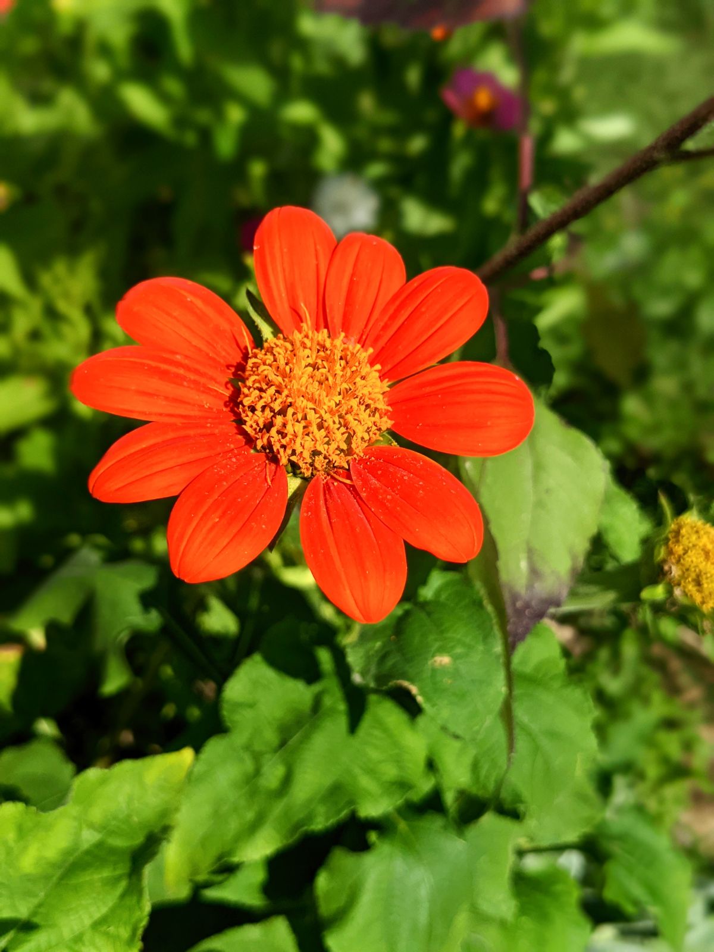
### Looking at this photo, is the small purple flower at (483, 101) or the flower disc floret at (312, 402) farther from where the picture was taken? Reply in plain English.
Probably the small purple flower.

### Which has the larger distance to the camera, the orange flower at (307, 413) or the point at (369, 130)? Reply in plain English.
The point at (369, 130) is the more distant one.

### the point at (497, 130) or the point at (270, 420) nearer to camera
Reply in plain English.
Should be the point at (270, 420).

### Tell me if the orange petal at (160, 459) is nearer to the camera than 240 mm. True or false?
True.

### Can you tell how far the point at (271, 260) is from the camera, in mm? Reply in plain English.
The camera is 198 mm from the point at (271, 260).

